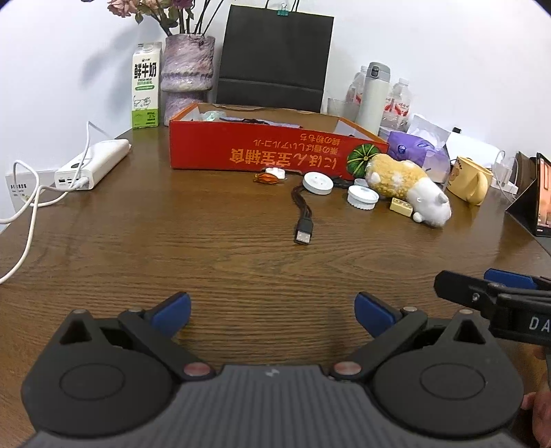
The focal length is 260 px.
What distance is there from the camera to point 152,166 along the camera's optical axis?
34.3 centimetres

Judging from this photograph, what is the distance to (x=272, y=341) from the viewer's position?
0.15 m

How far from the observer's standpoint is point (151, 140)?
0.46m

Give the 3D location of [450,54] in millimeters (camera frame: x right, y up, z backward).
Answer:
(590, 590, -552)

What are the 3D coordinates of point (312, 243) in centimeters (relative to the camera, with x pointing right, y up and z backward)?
(3.5, -1.1, -23.5)

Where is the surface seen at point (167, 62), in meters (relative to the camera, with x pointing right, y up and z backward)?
(-0.250, 0.392, -0.468)

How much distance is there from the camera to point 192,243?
213 mm

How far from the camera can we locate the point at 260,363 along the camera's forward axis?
0.435 ft

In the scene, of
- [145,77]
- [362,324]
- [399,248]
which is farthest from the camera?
[145,77]

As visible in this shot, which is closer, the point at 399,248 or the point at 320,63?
the point at 399,248

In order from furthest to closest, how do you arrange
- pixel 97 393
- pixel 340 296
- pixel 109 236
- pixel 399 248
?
pixel 399 248 → pixel 109 236 → pixel 340 296 → pixel 97 393

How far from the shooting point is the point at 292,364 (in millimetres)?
134

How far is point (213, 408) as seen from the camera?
0.04m

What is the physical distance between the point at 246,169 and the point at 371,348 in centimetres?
31.7

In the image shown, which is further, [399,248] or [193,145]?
[193,145]

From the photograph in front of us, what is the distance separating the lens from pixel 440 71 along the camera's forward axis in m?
0.59

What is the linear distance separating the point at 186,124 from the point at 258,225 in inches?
6.79

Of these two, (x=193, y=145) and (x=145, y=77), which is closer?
(x=193, y=145)

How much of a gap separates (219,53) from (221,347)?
667mm

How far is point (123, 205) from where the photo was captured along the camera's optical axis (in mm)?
248

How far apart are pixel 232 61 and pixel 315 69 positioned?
7.55 inches

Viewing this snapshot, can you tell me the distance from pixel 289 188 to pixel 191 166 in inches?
5.43

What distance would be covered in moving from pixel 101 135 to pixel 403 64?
3.151 ft
